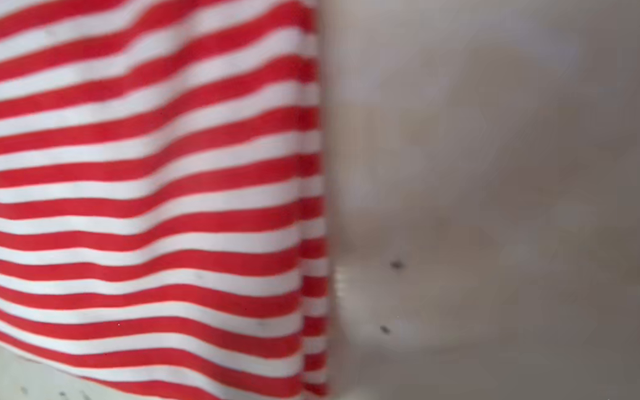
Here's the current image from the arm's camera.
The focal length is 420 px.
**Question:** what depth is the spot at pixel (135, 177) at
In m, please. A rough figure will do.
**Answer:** Its depth is about 0.11 metres.

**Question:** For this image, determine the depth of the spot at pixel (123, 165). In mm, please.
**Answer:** Somewhere near 105 millimetres.

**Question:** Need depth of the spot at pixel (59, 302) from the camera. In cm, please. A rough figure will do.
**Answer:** The spot at pixel (59, 302) sits about 13 centimetres away.

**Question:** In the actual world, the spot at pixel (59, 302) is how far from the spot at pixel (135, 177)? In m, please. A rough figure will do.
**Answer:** Somewhere around 0.06 metres.

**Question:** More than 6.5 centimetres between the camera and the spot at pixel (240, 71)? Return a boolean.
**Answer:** True

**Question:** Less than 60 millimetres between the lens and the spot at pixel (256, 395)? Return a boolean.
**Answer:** False

